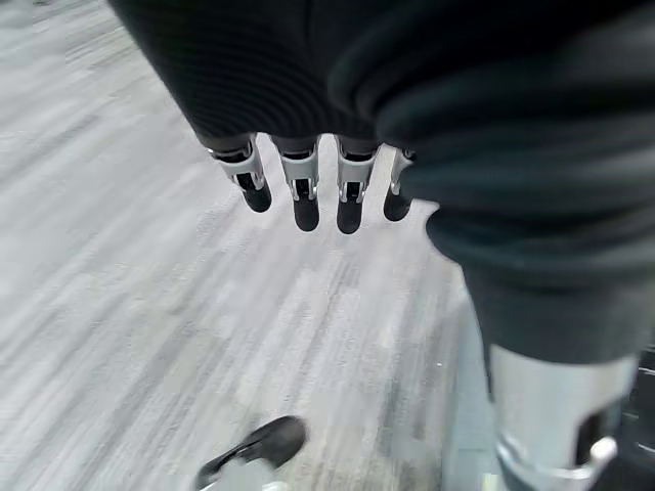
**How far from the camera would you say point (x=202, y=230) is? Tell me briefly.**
Roughly 66.9 cm.

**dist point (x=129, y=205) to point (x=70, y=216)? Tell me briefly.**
Just about 10.2 cm.

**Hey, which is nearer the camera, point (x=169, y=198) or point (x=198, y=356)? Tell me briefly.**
Point (x=198, y=356), by the look of it.

